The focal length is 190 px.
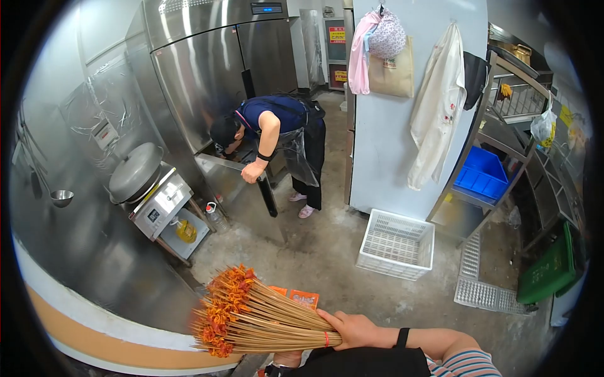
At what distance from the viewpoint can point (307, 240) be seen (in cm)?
163.3

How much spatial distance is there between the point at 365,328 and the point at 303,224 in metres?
1.433

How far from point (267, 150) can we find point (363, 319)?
736 mm

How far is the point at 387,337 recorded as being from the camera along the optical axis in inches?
11.75

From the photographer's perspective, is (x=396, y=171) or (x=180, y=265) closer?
(x=396, y=171)

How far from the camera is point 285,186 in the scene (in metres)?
1.702

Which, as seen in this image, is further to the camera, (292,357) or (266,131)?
(266,131)

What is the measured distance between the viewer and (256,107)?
95.8cm

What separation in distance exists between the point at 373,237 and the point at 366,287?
1.434 ft

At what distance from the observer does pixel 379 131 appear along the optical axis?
1.004m

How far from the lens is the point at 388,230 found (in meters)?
1.456

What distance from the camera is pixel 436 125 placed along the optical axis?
64.0 cm

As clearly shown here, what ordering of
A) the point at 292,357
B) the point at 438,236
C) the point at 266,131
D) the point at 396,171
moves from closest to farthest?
the point at 292,357 < the point at 266,131 < the point at 396,171 < the point at 438,236

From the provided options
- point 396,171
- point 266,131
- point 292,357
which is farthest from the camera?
point 396,171

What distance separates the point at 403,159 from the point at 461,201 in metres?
0.744

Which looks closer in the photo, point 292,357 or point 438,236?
point 292,357

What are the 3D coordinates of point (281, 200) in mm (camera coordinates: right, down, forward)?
(-202, 122, 1751)

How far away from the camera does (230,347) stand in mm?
257

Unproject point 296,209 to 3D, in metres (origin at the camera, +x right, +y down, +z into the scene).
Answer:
(-0.069, 0.206, 1.788)

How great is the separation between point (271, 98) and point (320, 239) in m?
1.190

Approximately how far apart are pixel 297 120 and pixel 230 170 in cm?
82.7

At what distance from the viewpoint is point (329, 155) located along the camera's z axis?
18.818 ft

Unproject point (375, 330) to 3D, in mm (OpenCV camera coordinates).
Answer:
(160, 322, 322)
